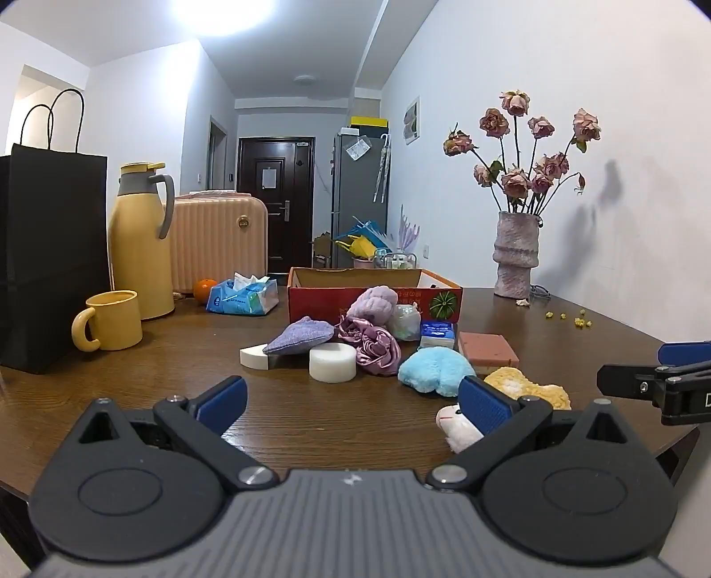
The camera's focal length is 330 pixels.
**I'd like the distance from the camera to the spot at (481,102). Round it. Say it as you would aloud.**
one hundred thirty-two centimetres

**Need the closer of the spot at (318,155) and the spot at (337,64) to the camera.**
the spot at (337,64)

**depth of the spot at (281,86)
Round it. Say it as you would aloud.**
three hundred seventy-four centimetres

**Is the camera closer to the spot at (251,82) than to the spot at (76,328)? True or false?**
false

**What depth does the camera see the spot at (309,72) at? Round it. Say it as you would aloud.**
three hundred thirty-two centimetres

**Checking: how far is the spot at (281,86) from the spot at (318,155)? Round it. Say it as you would aloud.**
one hundred twenty-six centimetres

**Length of the straight line joining the spot at (337,64) and the spot at (76,328)? Round it. Say it as you would aloud.**
three hundred eighty-three centimetres

**How far is it from the spot at (309,72) over to the spot at (251,82)? Round it. Say it as you would aloud.**
eighty-three centimetres

